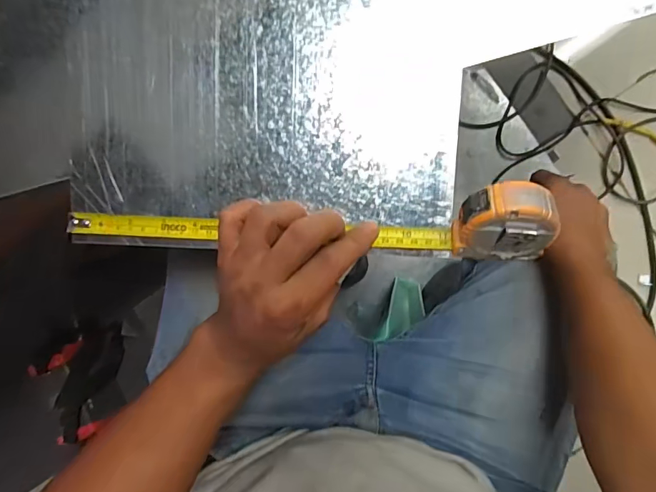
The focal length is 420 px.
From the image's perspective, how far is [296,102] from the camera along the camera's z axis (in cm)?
29.9

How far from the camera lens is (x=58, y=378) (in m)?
0.963

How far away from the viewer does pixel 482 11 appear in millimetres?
278

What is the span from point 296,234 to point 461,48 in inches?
6.57

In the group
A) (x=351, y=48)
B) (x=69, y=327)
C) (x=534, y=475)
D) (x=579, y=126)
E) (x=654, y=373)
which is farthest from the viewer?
(x=69, y=327)

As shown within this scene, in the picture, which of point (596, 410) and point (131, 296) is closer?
point (596, 410)

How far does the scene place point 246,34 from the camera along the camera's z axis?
0.298 m

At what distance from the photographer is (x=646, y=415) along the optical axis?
1.015 feet

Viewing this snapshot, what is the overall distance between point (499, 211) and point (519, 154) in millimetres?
770

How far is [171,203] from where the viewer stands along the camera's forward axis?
12.59 inches

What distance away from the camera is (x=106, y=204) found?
0.323 metres

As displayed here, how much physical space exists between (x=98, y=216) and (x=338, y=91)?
20.2cm

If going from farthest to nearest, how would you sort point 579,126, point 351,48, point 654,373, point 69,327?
1. point 69,327
2. point 579,126
3. point 654,373
4. point 351,48

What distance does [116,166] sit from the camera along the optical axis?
0.319 meters

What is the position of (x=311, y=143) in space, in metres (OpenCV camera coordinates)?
(-0.012, -0.073, 0.300)

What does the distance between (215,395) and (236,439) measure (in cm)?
14.4

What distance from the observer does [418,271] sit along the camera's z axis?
96.5cm

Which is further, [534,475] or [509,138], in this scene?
[509,138]

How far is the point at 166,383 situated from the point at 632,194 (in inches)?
38.64

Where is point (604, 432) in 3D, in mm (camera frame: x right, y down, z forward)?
(216, 146, 333)

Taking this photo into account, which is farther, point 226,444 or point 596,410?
point 226,444

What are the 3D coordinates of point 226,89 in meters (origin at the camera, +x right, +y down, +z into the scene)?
(-0.073, -0.112, 0.304)

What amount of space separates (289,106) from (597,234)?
1.149 feet
